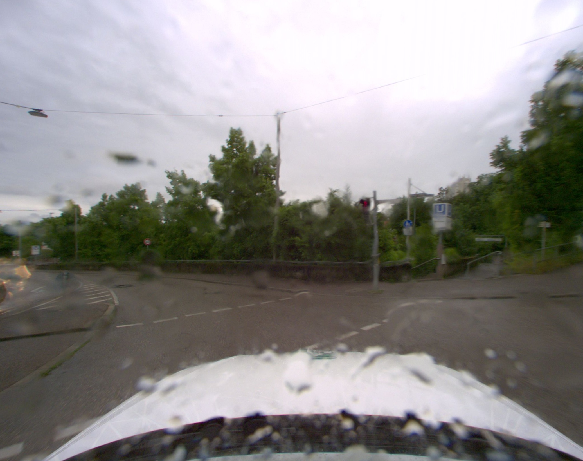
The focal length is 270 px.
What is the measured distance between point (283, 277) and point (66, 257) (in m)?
43.0

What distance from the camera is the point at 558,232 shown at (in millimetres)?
12426

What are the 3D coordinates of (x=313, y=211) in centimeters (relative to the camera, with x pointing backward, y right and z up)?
(-1456, 121, 97)

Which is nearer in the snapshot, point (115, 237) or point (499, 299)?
point (499, 299)

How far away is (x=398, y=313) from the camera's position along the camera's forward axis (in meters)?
5.98

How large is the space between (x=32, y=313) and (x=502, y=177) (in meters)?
22.7

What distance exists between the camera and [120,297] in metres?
11.2

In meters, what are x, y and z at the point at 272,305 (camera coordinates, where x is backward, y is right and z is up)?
(-7.76, -0.52, -2.12)

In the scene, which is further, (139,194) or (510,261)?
(139,194)

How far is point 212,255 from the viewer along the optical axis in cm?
2503

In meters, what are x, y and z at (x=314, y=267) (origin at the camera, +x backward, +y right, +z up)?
(-12.93, 1.12, -1.77)

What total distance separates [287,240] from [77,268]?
36.6 meters

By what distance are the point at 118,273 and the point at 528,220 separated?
32454mm

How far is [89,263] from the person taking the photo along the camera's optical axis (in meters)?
40.3

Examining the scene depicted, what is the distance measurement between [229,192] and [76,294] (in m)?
9.62

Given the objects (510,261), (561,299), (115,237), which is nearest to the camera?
(561,299)

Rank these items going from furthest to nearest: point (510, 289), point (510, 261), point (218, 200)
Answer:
point (218, 200), point (510, 261), point (510, 289)

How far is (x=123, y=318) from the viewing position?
718cm

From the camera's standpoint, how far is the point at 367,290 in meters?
9.04

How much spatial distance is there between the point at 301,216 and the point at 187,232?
48.5 ft

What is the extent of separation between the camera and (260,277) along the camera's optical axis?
48.3 ft

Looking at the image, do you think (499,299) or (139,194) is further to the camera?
(139,194)

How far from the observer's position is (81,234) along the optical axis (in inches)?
1443
